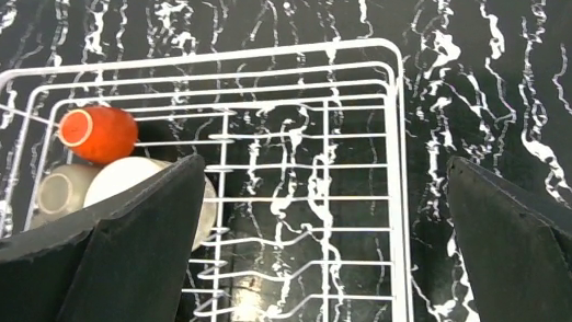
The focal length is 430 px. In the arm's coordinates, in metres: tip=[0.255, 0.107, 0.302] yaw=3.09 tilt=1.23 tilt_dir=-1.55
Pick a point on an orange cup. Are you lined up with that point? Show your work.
Orange cup: at (99, 134)
Going straight down, the gripper lands at: (386, 232)
Gap right in the picture ≈ -0.277 m
Gap up in the picture ≈ 0.095 m
Picture right, in the arm's axes = (cos(yaw), sin(yaw)) = (cos(3.09), sin(3.09)) = (-0.999, 0.052)
Picture up, in the arm's axes = (-sin(yaw), cos(yaw)) = (-0.052, -0.999)
Move = gap right * picture right + gap up * picture up = -0.277 * (-0.999, 0.052) + 0.095 * (-0.052, -0.999) = (0.272, -0.109) m
Target = tip + move = (0.255, 0.107) + (0.272, -0.109) = (0.527, -0.002) m
Distance to move = sqrt(0.272^2 + (-0.109)^2) = 0.293 m
Lined up (within 0.02 m)? 0.293 >= 0.02, so no
